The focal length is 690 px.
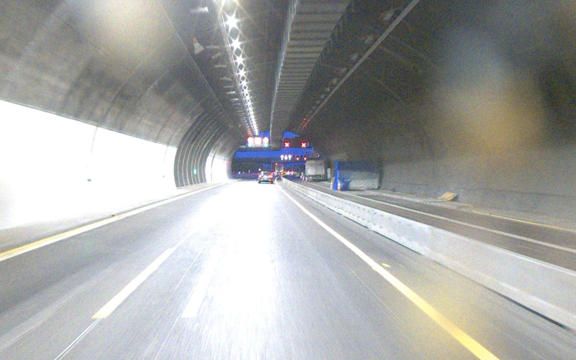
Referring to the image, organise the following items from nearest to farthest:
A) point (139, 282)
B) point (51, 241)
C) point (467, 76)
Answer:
point (139, 282)
point (51, 241)
point (467, 76)

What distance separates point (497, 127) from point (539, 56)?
7297 millimetres

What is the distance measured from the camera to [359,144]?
2708 inches

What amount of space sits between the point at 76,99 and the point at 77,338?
1676 cm

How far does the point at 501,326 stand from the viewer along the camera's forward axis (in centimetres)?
700

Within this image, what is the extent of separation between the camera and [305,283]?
951cm

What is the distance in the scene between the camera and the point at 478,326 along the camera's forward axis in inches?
275

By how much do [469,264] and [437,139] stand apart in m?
30.2

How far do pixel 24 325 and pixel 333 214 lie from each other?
60.9ft

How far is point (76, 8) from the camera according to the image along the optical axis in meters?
16.9

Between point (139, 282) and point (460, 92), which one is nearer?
point (139, 282)

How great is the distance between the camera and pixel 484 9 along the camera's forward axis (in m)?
22.6

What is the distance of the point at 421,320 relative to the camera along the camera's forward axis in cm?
738

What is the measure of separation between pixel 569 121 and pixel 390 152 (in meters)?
31.4

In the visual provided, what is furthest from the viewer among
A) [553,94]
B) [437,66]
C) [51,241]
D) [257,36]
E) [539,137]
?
[257,36]

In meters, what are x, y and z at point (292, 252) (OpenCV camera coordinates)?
(0.09, 1.31, 13.16)

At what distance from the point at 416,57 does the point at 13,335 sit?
2799 centimetres

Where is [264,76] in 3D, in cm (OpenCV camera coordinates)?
(-168, -706, 4931)

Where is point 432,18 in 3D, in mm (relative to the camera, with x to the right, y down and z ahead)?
(5481, -5851, 26262)

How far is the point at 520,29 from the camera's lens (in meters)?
22.0

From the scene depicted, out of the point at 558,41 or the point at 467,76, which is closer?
the point at 558,41

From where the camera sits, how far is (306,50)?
29293 mm

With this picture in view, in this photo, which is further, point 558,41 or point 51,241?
point 558,41
